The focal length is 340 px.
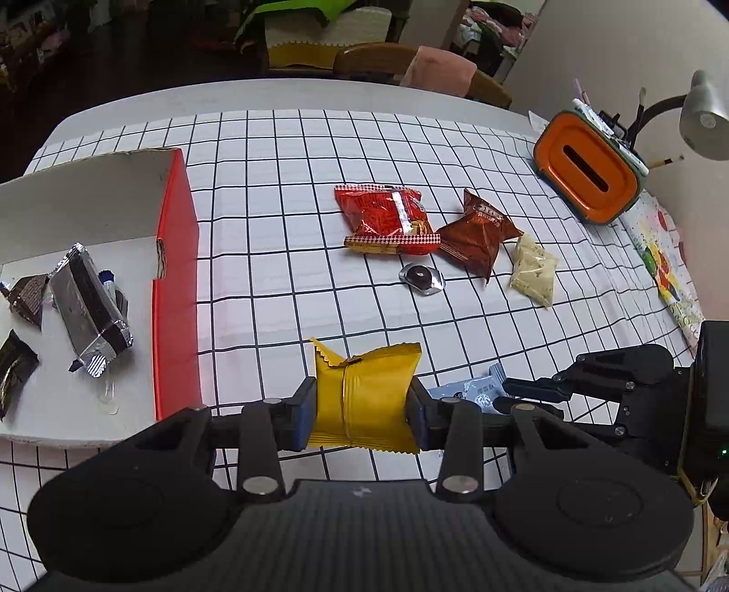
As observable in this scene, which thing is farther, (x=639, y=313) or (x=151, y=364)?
(x=639, y=313)

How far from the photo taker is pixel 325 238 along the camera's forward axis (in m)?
0.342

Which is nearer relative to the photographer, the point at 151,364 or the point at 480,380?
the point at 151,364

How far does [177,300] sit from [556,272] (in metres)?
0.442

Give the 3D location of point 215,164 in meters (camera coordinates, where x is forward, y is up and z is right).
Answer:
(0.356, 0.168, -0.173)

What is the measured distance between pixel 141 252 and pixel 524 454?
34.2cm

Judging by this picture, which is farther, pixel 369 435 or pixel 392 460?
pixel 392 460

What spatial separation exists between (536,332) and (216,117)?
0.502 meters

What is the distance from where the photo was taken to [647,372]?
0.186 meters

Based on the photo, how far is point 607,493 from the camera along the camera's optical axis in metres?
0.047

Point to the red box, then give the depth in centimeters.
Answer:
[175,273], 21.1 centimeters

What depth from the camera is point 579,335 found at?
0.370 meters

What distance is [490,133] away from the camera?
1.734 feet

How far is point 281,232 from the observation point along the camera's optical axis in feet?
1.093

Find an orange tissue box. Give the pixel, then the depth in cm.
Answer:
(587, 173), 43.5 cm

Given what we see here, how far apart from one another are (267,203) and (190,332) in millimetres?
169

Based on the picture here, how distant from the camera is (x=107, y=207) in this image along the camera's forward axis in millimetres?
240

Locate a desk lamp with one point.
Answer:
[703, 119]

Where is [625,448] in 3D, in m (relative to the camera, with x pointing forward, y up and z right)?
(0.158, -0.093, 0.172)

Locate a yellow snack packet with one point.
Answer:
(364,391)

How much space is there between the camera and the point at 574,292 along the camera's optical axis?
0.402 m
